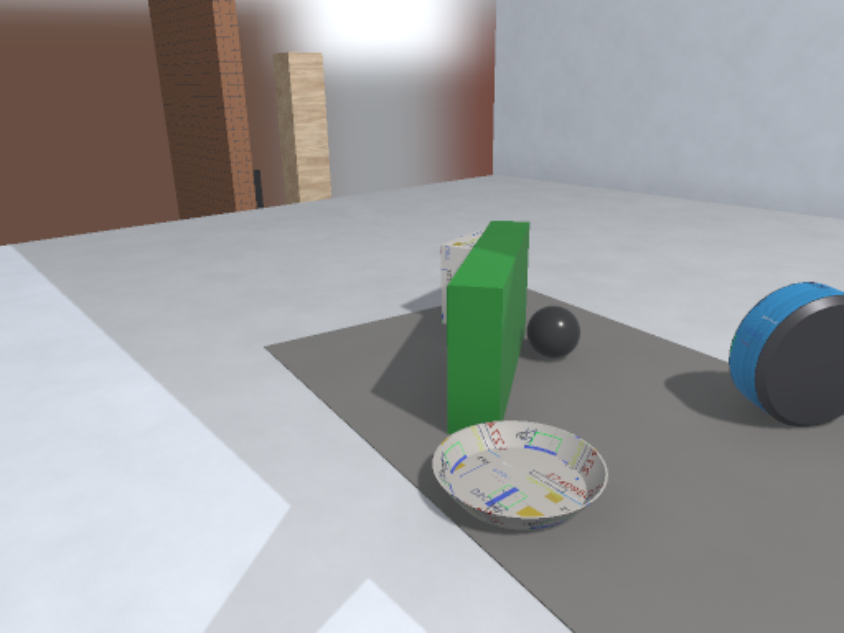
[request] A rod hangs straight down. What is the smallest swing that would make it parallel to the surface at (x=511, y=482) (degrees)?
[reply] 90
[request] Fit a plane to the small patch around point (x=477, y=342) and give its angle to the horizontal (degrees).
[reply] 90
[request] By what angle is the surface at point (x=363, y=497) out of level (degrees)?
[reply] 0
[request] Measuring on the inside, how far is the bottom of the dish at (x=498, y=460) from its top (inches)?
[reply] 0.5
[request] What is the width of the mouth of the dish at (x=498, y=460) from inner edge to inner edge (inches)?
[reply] 3.4
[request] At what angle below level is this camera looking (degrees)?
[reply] 20
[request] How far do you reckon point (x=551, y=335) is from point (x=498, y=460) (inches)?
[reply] 5.7
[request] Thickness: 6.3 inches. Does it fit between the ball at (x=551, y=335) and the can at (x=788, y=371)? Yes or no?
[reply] no
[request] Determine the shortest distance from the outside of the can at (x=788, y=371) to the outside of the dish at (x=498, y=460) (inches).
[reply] 4.4
